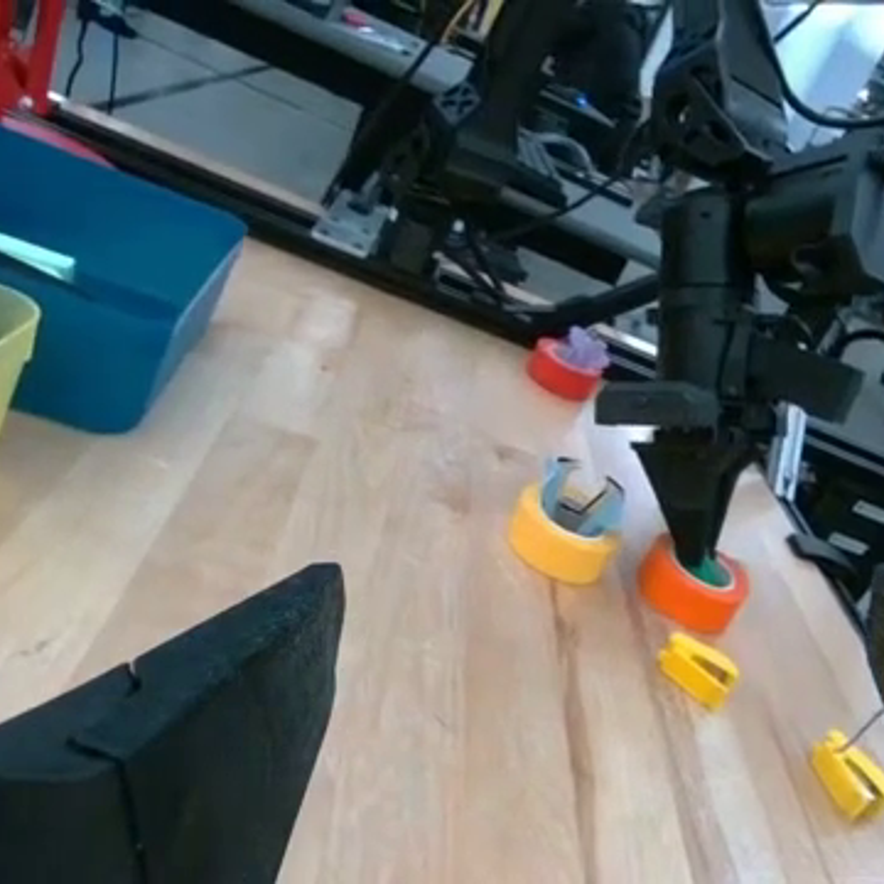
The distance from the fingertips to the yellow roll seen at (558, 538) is 31.8 centimetres.
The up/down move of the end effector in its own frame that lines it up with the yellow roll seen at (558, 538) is 13.4 centimetres down.
